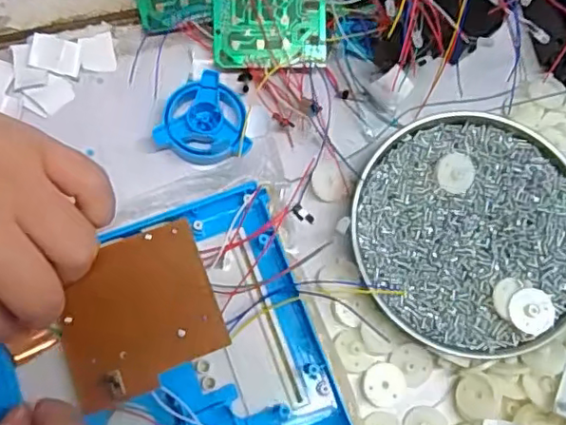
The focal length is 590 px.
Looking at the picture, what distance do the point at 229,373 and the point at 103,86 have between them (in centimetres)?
19.1

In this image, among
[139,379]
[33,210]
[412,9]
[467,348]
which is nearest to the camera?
[33,210]

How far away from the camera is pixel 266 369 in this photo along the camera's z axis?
29.0cm

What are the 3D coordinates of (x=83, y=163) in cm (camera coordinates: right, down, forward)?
(-8.5, -2.1, 25.0)

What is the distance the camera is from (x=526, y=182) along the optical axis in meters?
0.336

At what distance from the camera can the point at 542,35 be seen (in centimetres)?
34.0

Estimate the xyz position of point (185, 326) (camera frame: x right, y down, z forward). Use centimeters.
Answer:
(-4.7, 5.6, 28.7)

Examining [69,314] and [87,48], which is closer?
[69,314]

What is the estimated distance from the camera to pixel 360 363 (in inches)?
12.57

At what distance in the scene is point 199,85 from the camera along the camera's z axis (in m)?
0.349

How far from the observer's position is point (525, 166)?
0.338 m

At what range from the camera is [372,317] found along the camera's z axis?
0.323 meters

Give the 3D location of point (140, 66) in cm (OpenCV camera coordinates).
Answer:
(-8.9, -9.1, 36.9)

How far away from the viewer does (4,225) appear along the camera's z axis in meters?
0.224

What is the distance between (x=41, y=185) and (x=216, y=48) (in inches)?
6.33

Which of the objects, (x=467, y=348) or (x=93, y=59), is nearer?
(x=467, y=348)

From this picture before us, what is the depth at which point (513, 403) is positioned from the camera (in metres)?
0.312

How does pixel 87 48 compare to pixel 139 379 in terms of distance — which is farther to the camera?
pixel 87 48

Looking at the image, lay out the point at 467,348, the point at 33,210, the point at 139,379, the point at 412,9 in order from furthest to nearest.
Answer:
1. the point at 412,9
2. the point at 467,348
3. the point at 139,379
4. the point at 33,210

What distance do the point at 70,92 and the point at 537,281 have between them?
0.960 feet

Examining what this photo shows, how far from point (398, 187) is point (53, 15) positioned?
0.231 metres

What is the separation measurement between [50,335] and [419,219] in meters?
0.206

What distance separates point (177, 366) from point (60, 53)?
203mm
